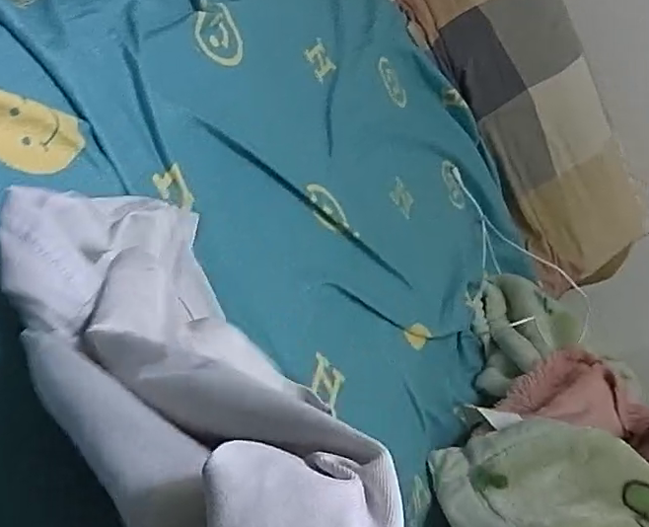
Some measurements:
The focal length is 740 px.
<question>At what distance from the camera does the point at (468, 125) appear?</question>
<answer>1170 millimetres from the camera.</answer>
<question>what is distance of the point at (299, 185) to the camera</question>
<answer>It's 662 millimetres away.</answer>
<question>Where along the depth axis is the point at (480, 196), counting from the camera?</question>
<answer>The depth is 1154 millimetres.</answer>
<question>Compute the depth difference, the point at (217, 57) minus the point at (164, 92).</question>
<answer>By about 81 millimetres.</answer>
